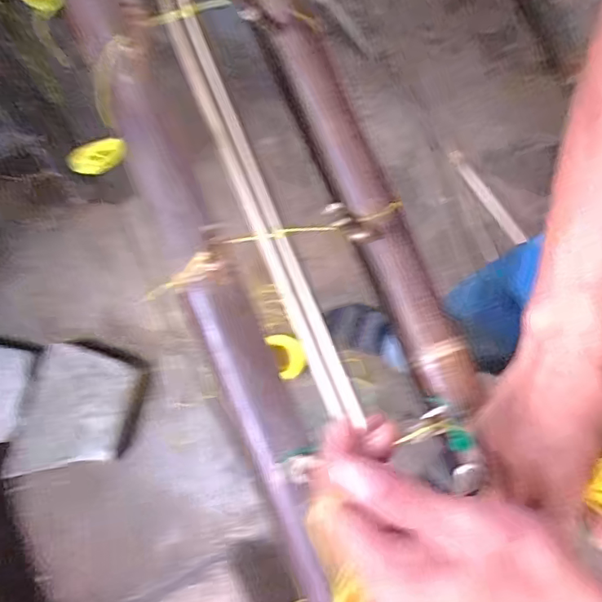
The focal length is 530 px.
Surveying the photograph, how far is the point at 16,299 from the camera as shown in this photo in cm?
121.5

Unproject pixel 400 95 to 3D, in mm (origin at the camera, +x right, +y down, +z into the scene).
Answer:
(265, -545, 1408)

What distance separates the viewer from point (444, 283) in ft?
3.996

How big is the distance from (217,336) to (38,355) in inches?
35.91

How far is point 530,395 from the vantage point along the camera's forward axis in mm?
311

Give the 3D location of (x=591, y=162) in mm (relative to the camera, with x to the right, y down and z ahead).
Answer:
(168, -80, 306)

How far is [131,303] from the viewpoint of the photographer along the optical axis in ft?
4.117

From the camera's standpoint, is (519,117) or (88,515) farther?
(519,117)

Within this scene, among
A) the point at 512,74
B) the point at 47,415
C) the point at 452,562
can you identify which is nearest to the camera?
the point at 452,562

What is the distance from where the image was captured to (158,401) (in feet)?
3.877

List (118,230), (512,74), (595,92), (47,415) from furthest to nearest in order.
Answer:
(512,74) → (118,230) → (47,415) → (595,92)

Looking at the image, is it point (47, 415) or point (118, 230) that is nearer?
point (47, 415)

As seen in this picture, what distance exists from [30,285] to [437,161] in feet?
3.407

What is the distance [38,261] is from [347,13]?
1.004 m

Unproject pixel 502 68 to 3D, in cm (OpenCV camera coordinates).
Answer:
(53.1, -61.0, 139.3)

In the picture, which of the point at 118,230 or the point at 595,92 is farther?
the point at 118,230

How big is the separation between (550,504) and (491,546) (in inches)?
4.50

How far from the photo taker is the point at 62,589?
1098mm

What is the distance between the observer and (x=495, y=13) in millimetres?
1409

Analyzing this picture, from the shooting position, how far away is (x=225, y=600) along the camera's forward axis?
3.109 feet

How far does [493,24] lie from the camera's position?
1.408 metres

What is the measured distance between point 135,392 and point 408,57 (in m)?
1.087

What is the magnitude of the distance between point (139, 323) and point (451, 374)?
0.990m
